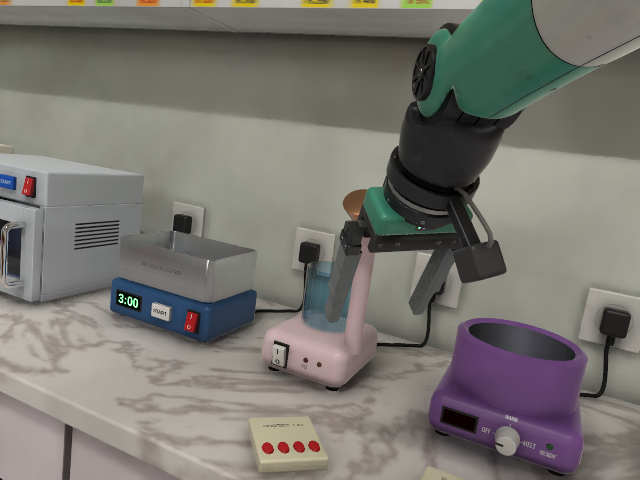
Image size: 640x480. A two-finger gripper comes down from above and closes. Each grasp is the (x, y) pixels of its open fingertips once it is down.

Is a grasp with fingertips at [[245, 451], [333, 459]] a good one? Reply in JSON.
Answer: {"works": true}

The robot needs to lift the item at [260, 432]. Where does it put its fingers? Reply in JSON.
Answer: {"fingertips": [[242, 447], [326, 444]]}

